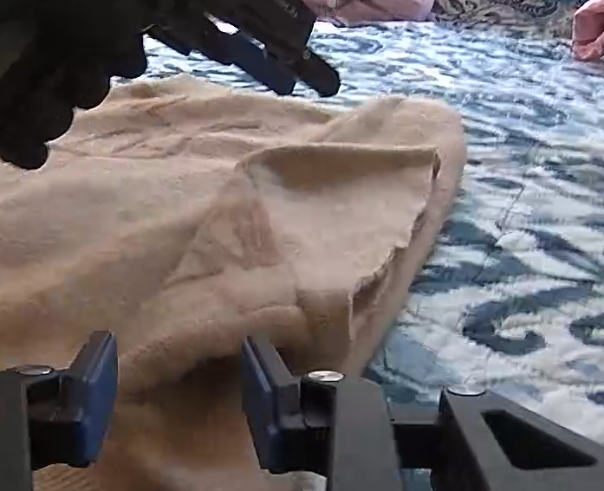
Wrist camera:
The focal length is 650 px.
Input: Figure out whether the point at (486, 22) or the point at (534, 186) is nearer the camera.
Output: point at (534, 186)
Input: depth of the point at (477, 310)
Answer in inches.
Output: 11.9
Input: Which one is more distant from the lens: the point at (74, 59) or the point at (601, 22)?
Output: point at (601, 22)
